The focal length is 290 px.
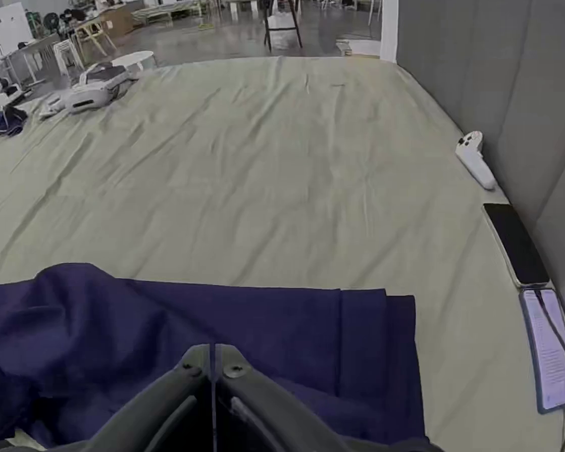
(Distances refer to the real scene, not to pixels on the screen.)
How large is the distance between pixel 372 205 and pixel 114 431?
15.59 inches

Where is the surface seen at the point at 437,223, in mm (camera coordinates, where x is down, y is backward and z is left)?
(-3, -378, -222)

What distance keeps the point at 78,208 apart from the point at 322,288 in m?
0.402

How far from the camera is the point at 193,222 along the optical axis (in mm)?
375

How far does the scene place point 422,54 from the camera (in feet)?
2.219

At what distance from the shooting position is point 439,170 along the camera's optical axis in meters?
0.458

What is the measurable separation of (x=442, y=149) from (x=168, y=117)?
23.13 inches

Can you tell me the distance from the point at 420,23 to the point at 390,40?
0.484 m

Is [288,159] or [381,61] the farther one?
[381,61]

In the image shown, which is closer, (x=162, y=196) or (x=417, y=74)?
(x=162, y=196)

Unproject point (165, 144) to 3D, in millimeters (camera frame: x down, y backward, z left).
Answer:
(-162, -512, 224)

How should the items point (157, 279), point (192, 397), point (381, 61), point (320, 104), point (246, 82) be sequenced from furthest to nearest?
point (381, 61) > point (246, 82) > point (320, 104) > point (157, 279) > point (192, 397)

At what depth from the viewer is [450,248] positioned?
1.148 ft

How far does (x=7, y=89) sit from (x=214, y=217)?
4.431 meters

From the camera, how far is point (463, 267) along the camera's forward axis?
329 millimetres

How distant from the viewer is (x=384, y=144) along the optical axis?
1.657ft

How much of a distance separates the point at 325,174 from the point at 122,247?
0.318m

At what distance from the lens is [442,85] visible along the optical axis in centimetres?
60.6

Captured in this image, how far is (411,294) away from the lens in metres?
0.307

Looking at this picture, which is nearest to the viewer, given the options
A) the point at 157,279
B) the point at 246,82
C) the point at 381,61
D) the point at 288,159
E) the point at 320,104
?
the point at 157,279

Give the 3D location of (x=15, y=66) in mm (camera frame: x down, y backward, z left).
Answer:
(-2727, -2762, 4180)

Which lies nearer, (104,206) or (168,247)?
(168,247)

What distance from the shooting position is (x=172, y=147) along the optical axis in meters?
0.503
